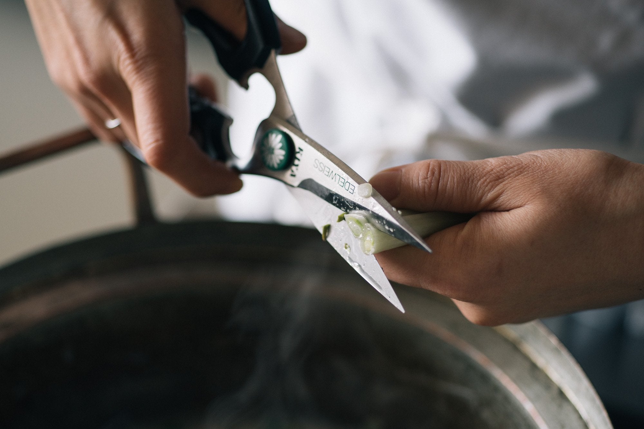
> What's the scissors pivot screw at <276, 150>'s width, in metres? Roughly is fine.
The scissors pivot screw at <276, 150> has a width of 0.02 metres.
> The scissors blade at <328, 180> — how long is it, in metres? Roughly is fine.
The longest side of the scissors blade at <328, 180> is approximately 0.08 metres.
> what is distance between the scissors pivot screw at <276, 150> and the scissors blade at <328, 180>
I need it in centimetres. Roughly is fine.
The actual distance between the scissors pivot screw at <276, 150> and the scissors blade at <328, 180> is close to 4 centimetres.
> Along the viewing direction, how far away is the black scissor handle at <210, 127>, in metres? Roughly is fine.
From the lens, the black scissor handle at <210, 127> is about 0.32 metres away.
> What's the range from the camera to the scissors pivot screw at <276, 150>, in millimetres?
From the lens, the scissors pivot screw at <276, 150> is about 275 millimetres away.
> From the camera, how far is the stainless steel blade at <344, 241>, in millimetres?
The z-distance from the camera to the stainless steel blade at <344, 241> is 248 millimetres.
